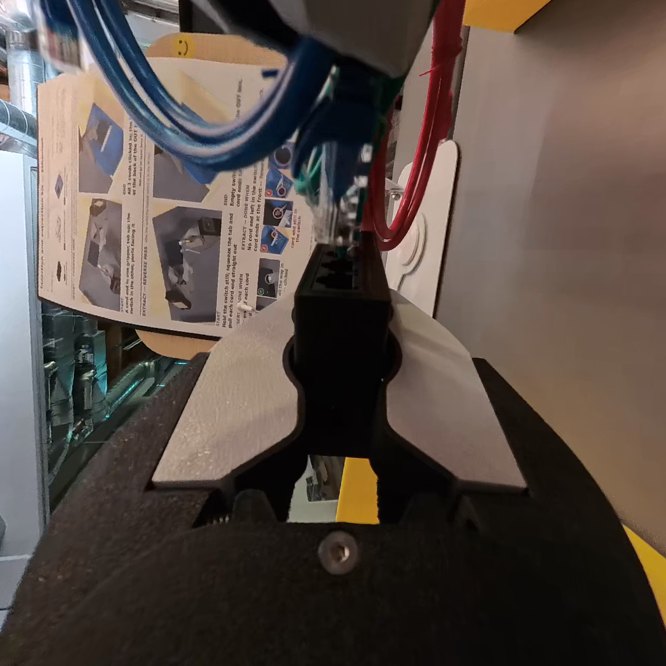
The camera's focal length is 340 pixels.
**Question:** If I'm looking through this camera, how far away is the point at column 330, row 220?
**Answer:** Roughly 7.5 centimetres

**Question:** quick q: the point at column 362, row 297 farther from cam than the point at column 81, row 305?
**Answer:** No

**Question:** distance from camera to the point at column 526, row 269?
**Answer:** Roughly 25.7 centimetres

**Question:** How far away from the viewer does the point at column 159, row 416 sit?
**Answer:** Roughly 7.7 centimetres

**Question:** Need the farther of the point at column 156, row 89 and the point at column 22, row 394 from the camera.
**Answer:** The point at column 22, row 394

